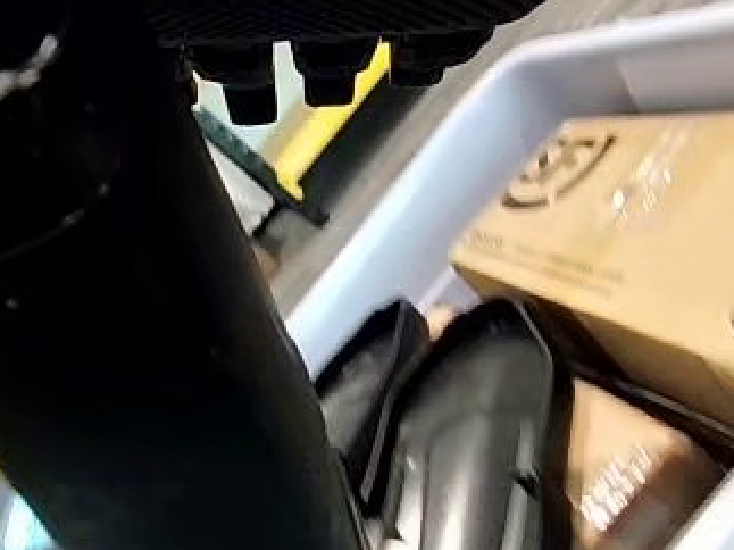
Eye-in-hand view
Question: Answer this for the image: the spot at (x=587, y=460) closer to the camera than the spot at (x=112, y=494)?
Answer: No

Question: From where this photo was taken, how far away is the spot at (x=251, y=271)? Measure in cm. Digits only.
Answer: 7

Question: From the camera, how far is the spot at (x=296, y=435)? Measure in cm. Digits only.
Answer: 7

Question: depth check: the spot at (x=630, y=137) vs the spot at (x=253, y=357), which is farther
Answer: spot at (x=630, y=137)

Question: How far off is the spot at (x=217, y=521) from whoever took this picture? Measure in cm. Digits only.
Answer: 7

